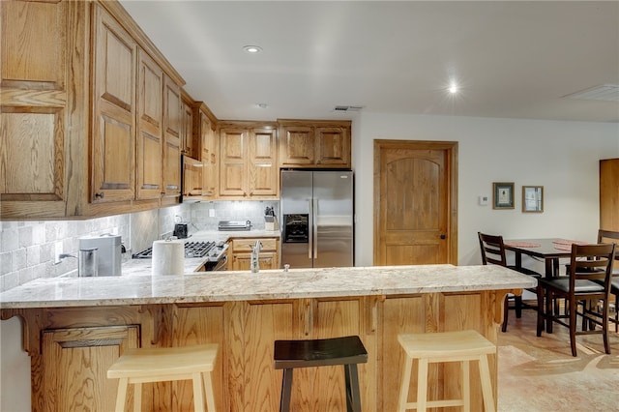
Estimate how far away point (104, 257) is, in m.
1.997
